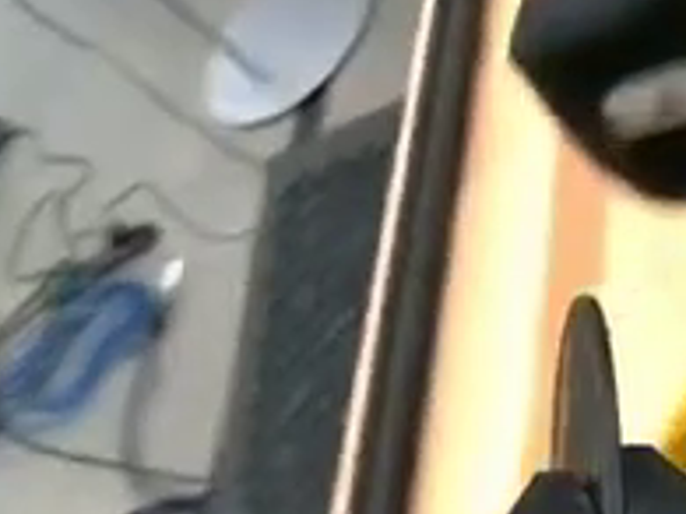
How much larger is the depth of the surface at (x=286, y=498) than that of the surface at (x=409, y=167)? Give it in metres.
Roughly 0.227 m
How much larger is the depth of the surface at (x=43, y=167) than that of the surface at (x=318, y=374)? Give it in metres.
Roughly 1.730 m
How much larger is the depth of the surface at (x=26, y=177) than that of the surface at (x=395, y=381)? Give it in metres.
Roughly 2.073 m
What's the distance to the surface at (x=276, y=96) from the camera position? Give it in metres.
Roughly 2.051 m
Judging from the image, how far is the surface at (x=318, y=374) from the surface at (x=43, y=167)? Give it in metres.
Roughly 1.854 m
